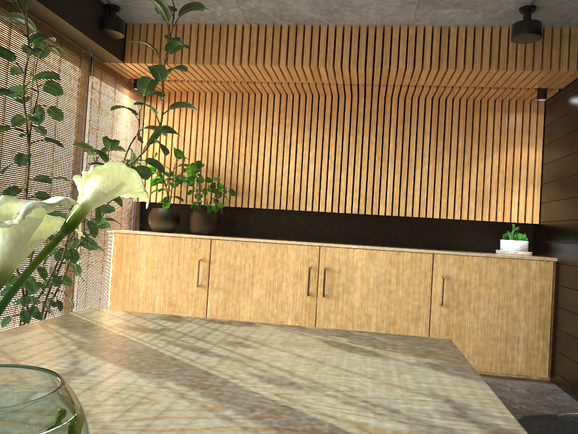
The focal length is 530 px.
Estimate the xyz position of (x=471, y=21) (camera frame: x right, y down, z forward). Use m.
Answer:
(1.75, -1.87, 5.05)

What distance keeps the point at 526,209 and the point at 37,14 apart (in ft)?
17.7

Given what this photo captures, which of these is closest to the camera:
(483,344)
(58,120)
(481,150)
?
(58,120)

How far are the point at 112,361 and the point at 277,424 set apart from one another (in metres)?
0.72

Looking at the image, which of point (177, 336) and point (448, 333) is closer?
point (177, 336)

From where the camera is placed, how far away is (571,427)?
167 cm

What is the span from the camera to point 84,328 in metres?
2.23

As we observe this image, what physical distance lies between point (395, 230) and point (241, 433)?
5.50 meters

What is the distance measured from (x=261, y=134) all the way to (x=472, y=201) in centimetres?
267

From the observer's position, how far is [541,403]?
4.64m

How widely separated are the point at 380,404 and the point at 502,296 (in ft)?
14.9

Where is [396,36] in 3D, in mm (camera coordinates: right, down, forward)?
(1073, -1802, 5244)

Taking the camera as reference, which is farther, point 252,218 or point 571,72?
point 252,218

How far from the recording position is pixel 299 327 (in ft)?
8.36

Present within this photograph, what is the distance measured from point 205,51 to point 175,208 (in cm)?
221

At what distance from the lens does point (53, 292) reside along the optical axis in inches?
198

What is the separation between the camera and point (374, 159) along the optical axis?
6560 mm

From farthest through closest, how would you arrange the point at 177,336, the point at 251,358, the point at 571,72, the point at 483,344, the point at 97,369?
the point at 483,344 > the point at 571,72 > the point at 177,336 > the point at 251,358 > the point at 97,369

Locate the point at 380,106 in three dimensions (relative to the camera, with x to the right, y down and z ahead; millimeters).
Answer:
(1109, -1339, 6372)

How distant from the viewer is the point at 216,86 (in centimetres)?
636

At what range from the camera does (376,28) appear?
5371 millimetres

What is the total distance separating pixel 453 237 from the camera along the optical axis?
6.39 meters

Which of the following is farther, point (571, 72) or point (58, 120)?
point (571, 72)
